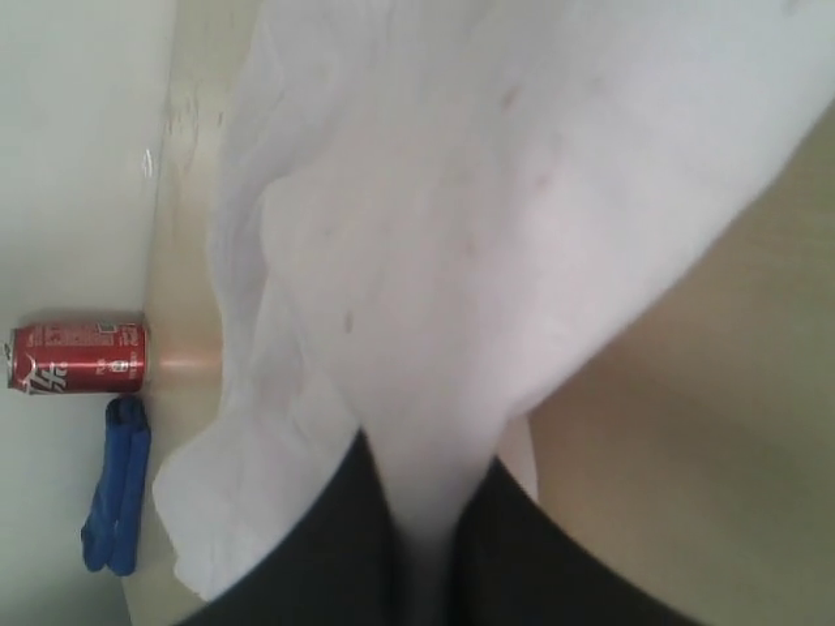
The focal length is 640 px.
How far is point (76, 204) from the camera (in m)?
0.595
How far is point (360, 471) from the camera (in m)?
0.093
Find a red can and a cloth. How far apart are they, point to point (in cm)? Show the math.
Red can: pixel (71, 357), depth ~ 58.9 cm
Cloth: pixel (111, 527), depth ~ 61.5 cm
Offset across the image ~ 16.6 cm
Depth offset = 61.5 - 58.9 = 2.6 cm
Distance = sqrt(offset across the image**2 + depth offset**2) = sqrt(16.6**2 + 2.6**2) = 16.8 cm
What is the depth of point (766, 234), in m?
0.134
